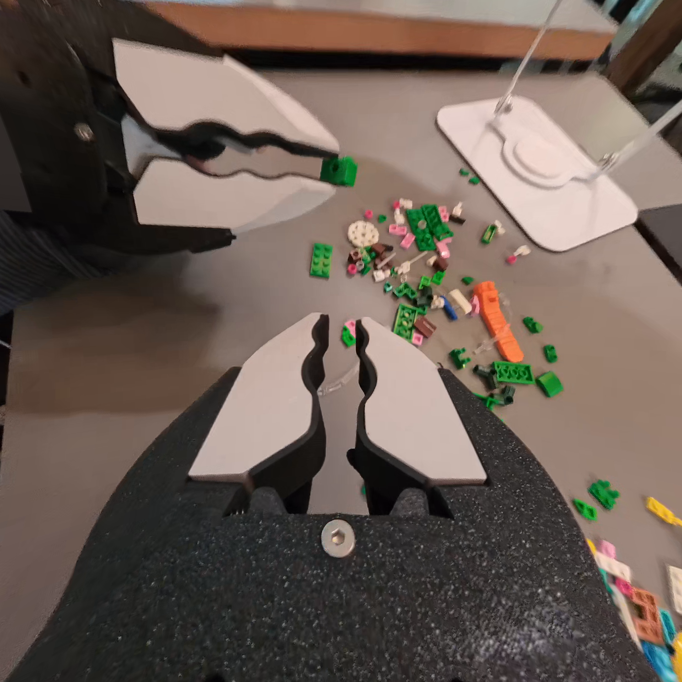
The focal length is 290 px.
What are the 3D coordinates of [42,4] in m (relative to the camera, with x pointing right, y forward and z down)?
(-0.109, 0.104, -0.122)

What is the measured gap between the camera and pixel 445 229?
0.880ft

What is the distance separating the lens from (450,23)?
34.8 cm

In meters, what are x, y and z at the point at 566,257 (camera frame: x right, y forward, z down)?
(0.229, 0.291, -0.085)

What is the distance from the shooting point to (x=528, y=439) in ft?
0.696

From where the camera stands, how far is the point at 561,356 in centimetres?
24.4

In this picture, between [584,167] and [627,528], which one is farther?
[584,167]

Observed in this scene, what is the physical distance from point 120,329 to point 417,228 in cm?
25.6

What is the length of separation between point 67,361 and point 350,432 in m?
0.190

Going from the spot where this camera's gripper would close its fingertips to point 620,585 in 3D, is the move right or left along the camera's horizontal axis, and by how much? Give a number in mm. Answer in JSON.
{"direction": "right", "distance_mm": 174}

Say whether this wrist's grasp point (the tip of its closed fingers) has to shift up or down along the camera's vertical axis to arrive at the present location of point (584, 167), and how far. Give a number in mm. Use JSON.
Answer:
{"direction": "up", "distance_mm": 199}

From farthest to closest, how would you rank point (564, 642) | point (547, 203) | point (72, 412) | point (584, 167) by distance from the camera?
point (584, 167)
point (547, 203)
point (72, 412)
point (564, 642)

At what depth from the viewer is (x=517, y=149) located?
1.075ft

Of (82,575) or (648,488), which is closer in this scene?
(82,575)

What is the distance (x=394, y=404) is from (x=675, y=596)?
0.861 feet

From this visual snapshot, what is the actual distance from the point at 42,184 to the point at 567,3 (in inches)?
27.91

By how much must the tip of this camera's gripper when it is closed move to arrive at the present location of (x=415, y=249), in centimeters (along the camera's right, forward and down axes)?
(6.9, 12.3, -7.5)

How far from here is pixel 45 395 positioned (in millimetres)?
176

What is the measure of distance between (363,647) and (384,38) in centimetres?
50.5

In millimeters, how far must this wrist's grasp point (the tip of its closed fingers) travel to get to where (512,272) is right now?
215

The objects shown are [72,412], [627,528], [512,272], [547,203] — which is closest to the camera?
[72,412]

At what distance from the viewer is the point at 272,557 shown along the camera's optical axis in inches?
1.84

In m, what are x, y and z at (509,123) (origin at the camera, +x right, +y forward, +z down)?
(0.208, 0.353, -0.269)

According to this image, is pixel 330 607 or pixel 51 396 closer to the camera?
pixel 330 607

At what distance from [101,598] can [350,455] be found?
15.4cm

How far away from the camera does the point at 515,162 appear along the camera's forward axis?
32.5cm

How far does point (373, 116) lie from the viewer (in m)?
0.331
